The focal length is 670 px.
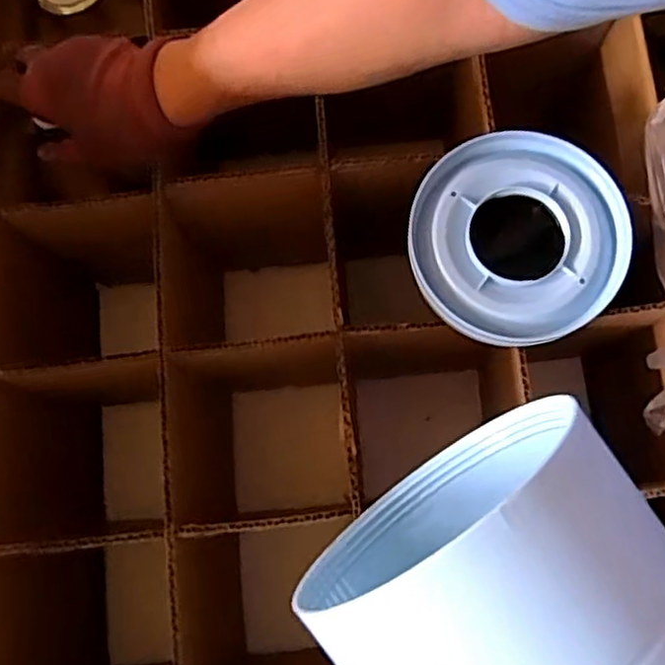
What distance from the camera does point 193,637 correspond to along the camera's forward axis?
0.415 m

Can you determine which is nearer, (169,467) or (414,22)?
(414,22)

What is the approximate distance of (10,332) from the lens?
1.973 ft

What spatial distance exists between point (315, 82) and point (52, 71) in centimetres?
17.0

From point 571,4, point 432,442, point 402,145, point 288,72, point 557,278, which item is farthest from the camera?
point 402,145

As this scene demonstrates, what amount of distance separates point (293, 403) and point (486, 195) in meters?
0.334

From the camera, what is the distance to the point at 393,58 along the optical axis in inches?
13.36

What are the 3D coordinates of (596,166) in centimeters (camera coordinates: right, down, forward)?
(16.3, -10.3, 40.9)

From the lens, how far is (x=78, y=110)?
0.411 m

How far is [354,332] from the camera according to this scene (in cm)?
43.6

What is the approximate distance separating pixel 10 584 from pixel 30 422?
0.128 metres

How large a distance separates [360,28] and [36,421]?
42.3 cm

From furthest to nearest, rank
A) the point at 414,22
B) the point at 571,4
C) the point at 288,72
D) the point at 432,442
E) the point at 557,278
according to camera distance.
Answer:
1. the point at 432,442
2. the point at 557,278
3. the point at 288,72
4. the point at 414,22
5. the point at 571,4

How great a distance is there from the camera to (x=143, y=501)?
67.6 cm

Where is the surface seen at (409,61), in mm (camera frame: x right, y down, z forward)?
(40, -139, 342)

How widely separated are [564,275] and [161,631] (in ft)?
1.423

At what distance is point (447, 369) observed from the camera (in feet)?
2.031

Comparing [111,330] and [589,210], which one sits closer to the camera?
[589,210]

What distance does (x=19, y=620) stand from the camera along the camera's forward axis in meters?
0.495

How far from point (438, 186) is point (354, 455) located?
0.177 meters

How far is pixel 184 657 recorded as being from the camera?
406 millimetres

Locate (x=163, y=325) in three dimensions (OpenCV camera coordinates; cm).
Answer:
(-11.2, -0.5, 44.8)
